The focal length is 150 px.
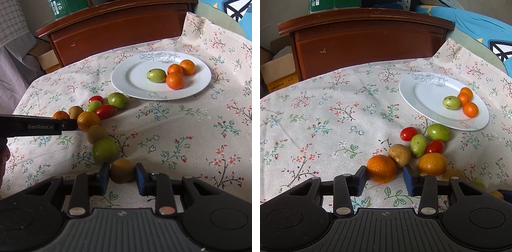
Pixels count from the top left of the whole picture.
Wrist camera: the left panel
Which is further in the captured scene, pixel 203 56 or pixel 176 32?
pixel 176 32

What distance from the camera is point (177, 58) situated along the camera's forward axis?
0.322 meters

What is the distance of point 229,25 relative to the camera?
0.704 feet

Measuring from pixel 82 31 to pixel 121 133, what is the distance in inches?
13.97

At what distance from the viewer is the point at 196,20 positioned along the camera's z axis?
0.301 metres

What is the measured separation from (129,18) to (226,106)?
35.0 cm

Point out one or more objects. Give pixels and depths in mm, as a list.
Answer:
- yellow-brown fruit (122,171): 130 mm
- white plate (134,79): 299 mm

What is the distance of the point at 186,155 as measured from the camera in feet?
0.551

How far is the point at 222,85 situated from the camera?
9.18 inches

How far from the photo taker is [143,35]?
40.2 cm

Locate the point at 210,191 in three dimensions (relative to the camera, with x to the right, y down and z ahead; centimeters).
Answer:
(4.6, 3.5, 6.8)

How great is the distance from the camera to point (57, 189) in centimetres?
7.2

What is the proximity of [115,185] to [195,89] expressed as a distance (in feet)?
0.631

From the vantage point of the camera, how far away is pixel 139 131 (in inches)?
8.21

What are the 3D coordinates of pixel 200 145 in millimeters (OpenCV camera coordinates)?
(92, 24, 172)

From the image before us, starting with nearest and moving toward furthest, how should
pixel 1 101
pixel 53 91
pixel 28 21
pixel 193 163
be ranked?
pixel 193 163, pixel 53 91, pixel 1 101, pixel 28 21

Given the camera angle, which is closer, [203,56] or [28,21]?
[203,56]

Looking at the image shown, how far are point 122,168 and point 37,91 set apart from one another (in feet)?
1.301
